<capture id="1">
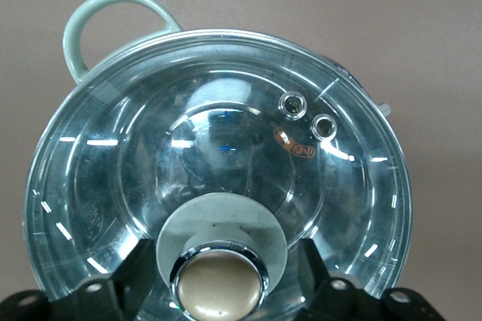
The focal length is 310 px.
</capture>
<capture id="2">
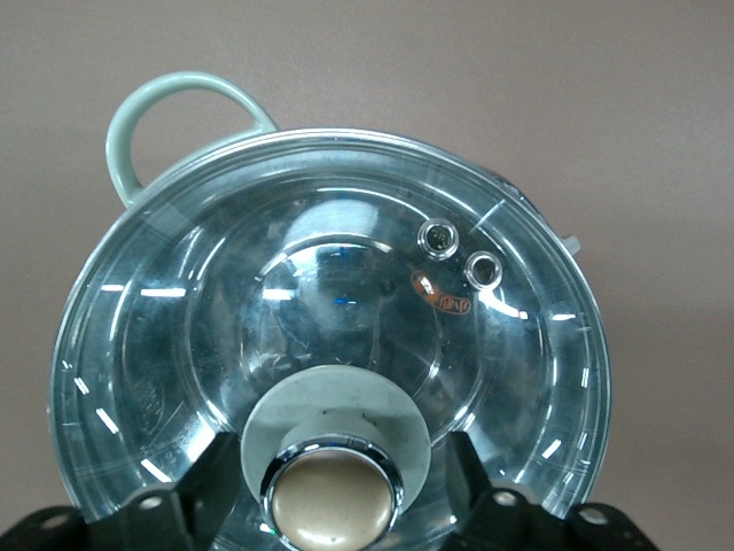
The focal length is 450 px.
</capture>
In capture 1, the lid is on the left.
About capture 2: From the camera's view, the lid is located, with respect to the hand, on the left.
